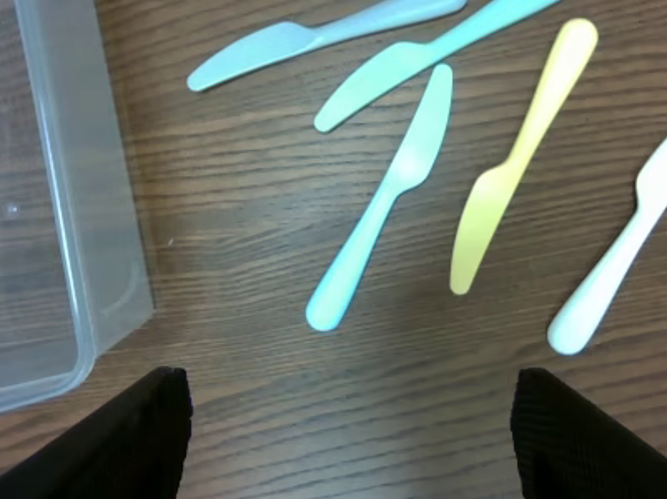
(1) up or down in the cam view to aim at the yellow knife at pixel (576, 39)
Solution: Up.
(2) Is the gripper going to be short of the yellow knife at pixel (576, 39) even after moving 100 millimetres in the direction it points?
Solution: Yep.
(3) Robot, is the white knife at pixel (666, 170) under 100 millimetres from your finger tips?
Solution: Nope.
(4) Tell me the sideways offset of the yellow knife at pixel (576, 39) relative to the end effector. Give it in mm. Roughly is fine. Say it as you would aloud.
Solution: One hundred thirty-three millimetres right.
